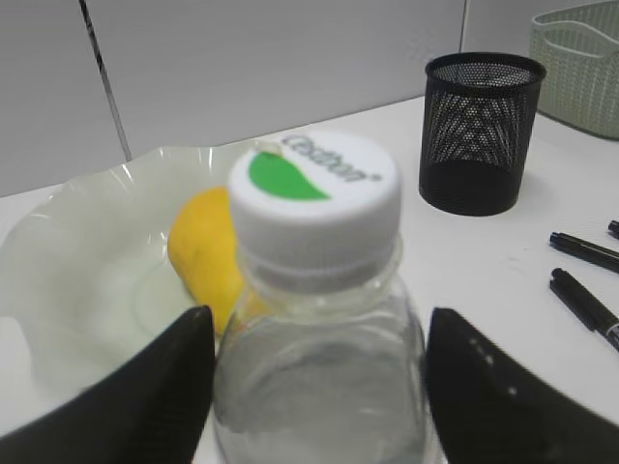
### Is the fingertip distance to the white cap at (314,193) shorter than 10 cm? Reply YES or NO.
YES

